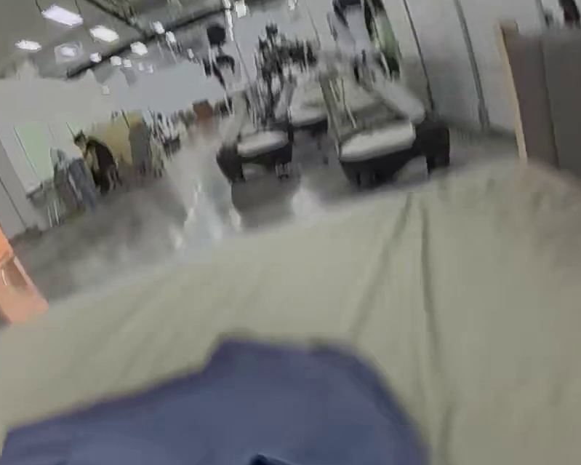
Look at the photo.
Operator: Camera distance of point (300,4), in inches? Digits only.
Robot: 217.3
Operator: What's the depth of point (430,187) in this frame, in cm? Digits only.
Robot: 92.8
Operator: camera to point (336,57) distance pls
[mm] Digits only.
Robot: 2495
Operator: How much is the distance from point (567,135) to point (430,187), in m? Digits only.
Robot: 0.349
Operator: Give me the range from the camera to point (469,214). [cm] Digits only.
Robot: 74.2
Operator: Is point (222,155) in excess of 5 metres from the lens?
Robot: nope
